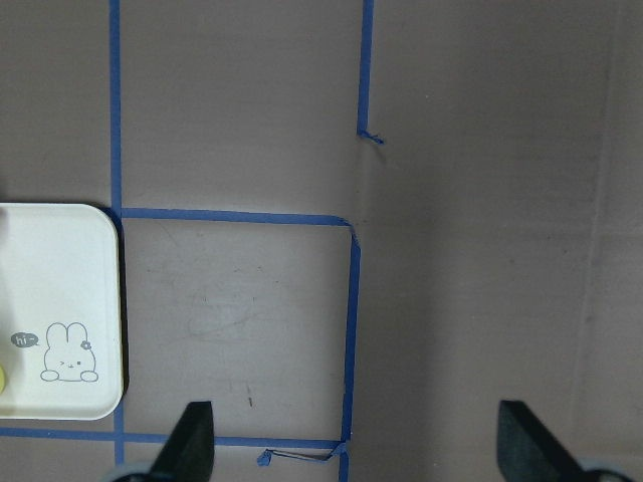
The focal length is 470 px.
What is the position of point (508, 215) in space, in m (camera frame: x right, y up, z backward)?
(0.186, 0.028, -0.468)

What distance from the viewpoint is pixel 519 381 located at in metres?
0.490

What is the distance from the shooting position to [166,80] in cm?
45.0

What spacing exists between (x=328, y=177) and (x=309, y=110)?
66 millimetres

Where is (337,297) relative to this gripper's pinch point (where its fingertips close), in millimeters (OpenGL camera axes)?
(1, 1, -317)

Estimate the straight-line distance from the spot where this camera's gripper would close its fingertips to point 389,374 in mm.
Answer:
342

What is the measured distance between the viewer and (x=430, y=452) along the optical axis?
0.500m

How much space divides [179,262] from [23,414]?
0.235 m

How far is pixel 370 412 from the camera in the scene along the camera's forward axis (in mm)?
493

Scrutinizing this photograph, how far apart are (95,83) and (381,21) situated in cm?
28.1

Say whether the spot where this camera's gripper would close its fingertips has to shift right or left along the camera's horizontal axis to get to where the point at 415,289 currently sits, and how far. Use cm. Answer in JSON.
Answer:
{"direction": "right", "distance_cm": 8.1}

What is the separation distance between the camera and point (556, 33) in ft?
1.464

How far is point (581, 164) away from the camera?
0.462 meters

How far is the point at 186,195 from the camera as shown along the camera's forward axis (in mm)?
463

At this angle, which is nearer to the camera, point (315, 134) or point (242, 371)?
point (315, 134)

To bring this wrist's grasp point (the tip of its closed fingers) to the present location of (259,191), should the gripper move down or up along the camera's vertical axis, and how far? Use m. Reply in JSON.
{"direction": "up", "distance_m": 0.109}

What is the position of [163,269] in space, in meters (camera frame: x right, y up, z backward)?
(-0.163, -0.027, -0.473)

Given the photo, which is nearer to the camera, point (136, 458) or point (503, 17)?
point (503, 17)

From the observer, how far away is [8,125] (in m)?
0.454

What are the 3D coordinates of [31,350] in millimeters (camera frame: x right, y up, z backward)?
(-302, -112, -480)

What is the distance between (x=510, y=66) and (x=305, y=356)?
353 mm

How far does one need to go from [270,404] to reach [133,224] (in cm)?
23.3

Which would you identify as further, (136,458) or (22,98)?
(136,458)

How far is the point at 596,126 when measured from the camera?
45.8 centimetres

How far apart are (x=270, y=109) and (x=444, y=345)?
297mm
